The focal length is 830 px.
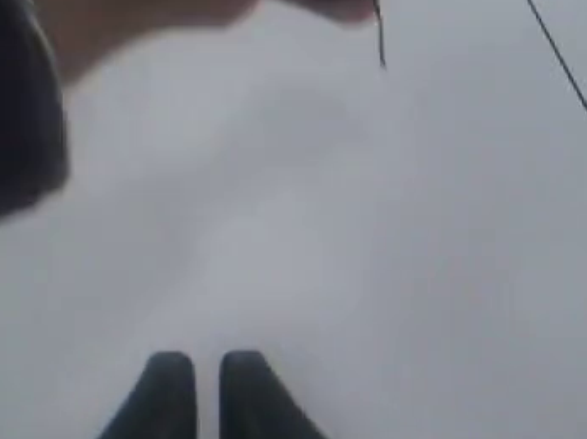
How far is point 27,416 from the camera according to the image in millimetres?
506

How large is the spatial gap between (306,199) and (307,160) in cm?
2.6

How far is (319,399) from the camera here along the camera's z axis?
0.544 metres

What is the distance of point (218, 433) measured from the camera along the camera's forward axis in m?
0.102

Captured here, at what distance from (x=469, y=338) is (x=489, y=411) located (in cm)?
4.8

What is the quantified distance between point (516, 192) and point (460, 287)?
75 millimetres

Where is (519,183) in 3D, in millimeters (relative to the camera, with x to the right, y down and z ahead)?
(150, -24, 581)

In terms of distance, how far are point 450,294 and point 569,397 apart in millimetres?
101

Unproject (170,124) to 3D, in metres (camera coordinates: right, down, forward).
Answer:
(-0.081, -0.063, 0.545)

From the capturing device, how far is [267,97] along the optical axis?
55.7cm

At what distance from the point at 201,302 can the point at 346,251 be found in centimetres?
10.1

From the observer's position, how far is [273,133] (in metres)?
0.555

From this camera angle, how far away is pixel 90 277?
525 mm

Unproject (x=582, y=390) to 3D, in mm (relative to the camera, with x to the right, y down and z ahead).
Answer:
(187, 112, 572)

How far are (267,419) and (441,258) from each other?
48.3 centimetres

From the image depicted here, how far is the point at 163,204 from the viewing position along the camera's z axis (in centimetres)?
53.9

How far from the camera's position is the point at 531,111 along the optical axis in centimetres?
58.9

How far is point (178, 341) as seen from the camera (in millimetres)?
531
